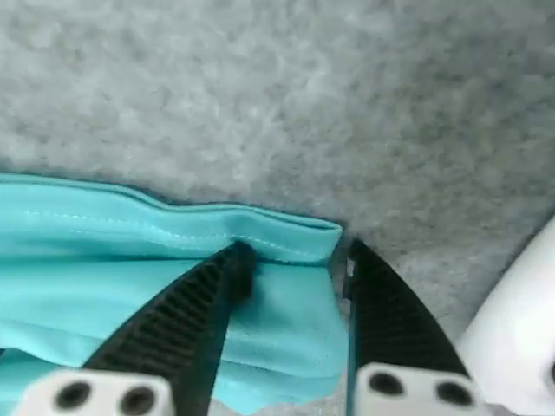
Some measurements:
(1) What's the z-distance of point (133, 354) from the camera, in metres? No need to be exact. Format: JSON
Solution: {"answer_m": 0.08}
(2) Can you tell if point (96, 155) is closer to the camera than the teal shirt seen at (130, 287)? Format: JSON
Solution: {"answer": true}
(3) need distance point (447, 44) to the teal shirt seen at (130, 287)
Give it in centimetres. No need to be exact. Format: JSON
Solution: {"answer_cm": 11}
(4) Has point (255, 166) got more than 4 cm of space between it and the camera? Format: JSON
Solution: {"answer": true}
